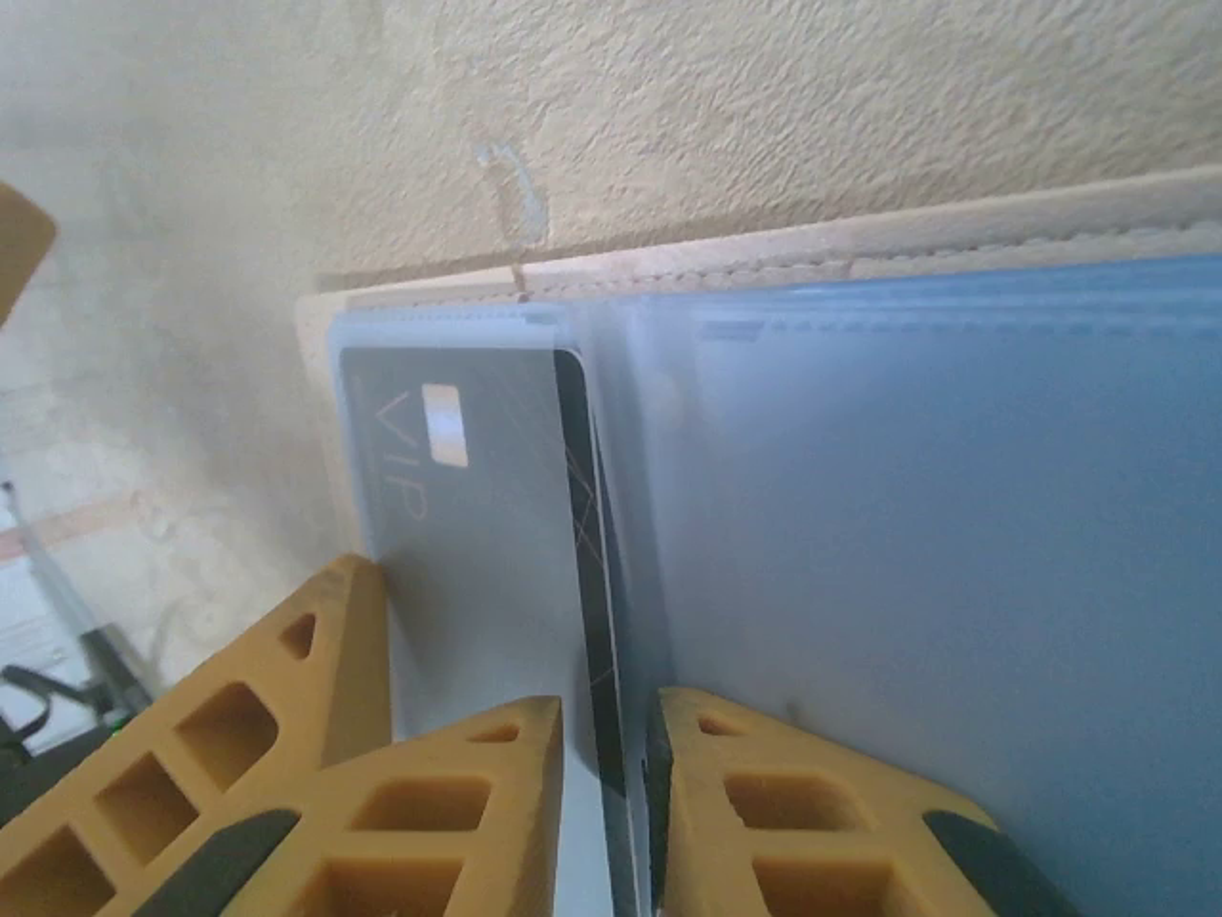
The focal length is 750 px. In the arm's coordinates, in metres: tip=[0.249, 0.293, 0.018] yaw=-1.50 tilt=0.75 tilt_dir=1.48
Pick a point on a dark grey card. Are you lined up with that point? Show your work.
Dark grey card: at (478, 516)
Where the gripper would land if it went straight down: (622, 717)
Gap right in the image ~ -0.026 m
Gap up in the image ~ 0.020 m
Image right, in the arm's axes = (cos(yaw), sin(yaw)) = (cos(-1.50), sin(-1.50)) = (0.071, -0.997)
Image up, in the arm's axes = (-sin(yaw), cos(yaw)) = (0.997, 0.071)
Move = gap right * image right + gap up * image up = -0.026 * (0.071, -0.997) + 0.020 * (0.997, 0.071) = (0.018, 0.027) m
Goal = tip + move = (0.249, 0.293) + (0.018, 0.027) = (0.267, 0.320) m
Length of the move = sqrt(0.018**2 + 0.027**2) = 0.032 m
Lined up (within 0.02 m)? 0.032 >= 0.02, so no
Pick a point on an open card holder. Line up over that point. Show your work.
Open card holder: at (955, 574)
Where the gripper would land if it went straight down: (622, 717)
Gap right in the image ~ 0.035 m
Gap up in the image ~ 0.033 m
Image right, in the arm's axes = (cos(yaw), sin(yaw)) = (cos(-1.50), sin(-1.50)) = (0.071, -0.997)
Image up, in the arm's axes = (-sin(yaw), cos(yaw)) = (0.997, 0.071)
Move = gap right * image right + gap up * image up = 0.035 * (0.071, -0.997) + 0.033 * (0.997, 0.071) = (0.035, -0.033) m
Goal = tip + move = (0.249, 0.293) + (0.035, -0.033) = (0.284, 0.260) m
Length of the move = sqrt(0.035**2 + (-0.033)**2) = 0.048 m
Lined up to begin with (within 0.02 m)? 0.048 >= 0.02, so no
